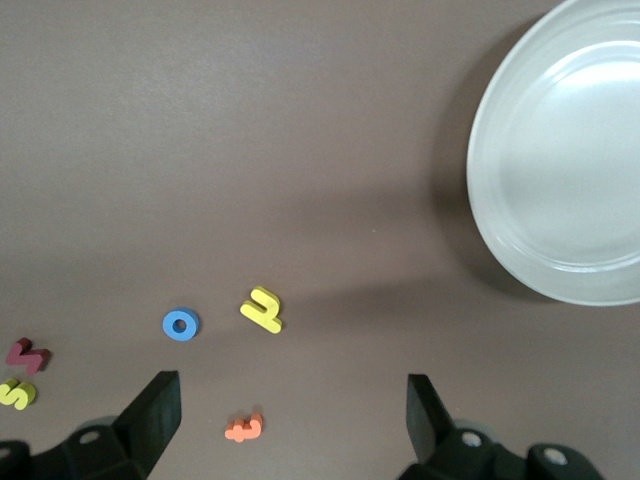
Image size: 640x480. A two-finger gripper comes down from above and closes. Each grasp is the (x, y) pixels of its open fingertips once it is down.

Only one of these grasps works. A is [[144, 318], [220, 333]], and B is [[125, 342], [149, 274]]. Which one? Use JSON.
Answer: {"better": "A", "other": "misses"}

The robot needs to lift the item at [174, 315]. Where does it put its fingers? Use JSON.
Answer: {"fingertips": [[157, 303], [209, 340]]}

